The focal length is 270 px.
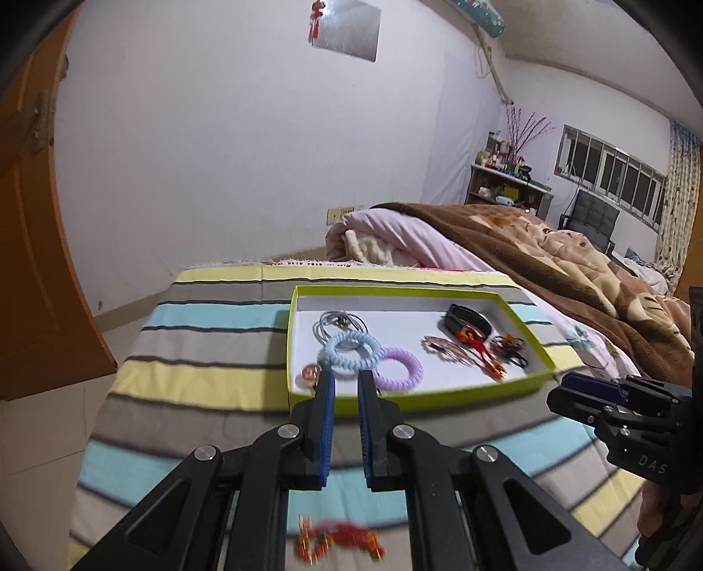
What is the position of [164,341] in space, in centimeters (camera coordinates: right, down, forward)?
(-20.6, 5.7, 24.3)

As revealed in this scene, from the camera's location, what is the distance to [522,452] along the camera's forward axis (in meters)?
0.175

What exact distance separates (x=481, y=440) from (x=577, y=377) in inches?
3.97

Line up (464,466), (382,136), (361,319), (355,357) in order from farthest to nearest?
(382,136), (361,319), (355,357), (464,466)

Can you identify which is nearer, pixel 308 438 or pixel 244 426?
pixel 308 438

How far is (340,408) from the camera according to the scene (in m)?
0.196

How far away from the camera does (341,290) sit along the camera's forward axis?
1.046ft

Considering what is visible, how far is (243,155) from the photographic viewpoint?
1019 millimetres

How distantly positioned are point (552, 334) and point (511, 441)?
0.752ft

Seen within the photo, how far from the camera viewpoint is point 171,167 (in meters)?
0.841

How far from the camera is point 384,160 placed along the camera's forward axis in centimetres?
152.9

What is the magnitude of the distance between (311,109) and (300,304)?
3.839ft

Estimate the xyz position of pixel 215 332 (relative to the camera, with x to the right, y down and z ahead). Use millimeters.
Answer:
(-149, 49, 269)

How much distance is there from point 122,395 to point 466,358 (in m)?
0.361

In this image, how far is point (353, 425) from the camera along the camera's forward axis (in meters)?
0.198

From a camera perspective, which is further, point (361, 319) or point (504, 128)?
point (504, 128)

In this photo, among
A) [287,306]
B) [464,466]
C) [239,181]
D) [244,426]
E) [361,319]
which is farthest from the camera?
[239,181]

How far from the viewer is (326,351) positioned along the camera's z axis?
247 millimetres

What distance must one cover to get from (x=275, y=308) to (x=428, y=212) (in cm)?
56.9

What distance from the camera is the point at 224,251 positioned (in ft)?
3.859

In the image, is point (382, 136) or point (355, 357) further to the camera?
point (382, 136)

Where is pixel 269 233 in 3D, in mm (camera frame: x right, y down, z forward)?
(-403, -263, 1293)

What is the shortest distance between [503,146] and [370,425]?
290.5cm
